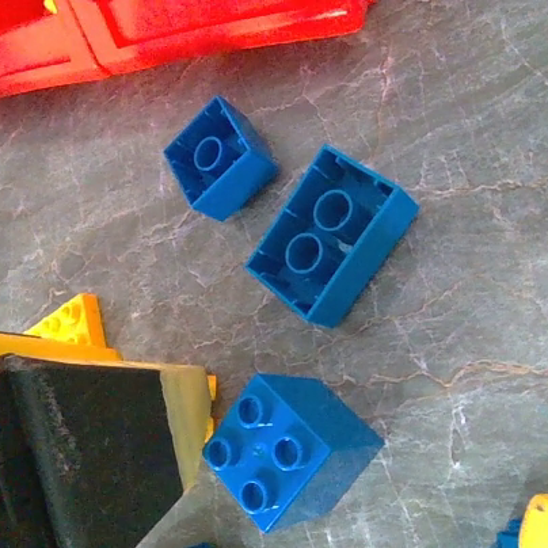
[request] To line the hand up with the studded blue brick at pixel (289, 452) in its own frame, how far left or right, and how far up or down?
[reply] Right: 9 millimetres / down: 21 millimetres.
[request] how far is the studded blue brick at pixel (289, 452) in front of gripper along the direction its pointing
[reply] 44 millimetres.
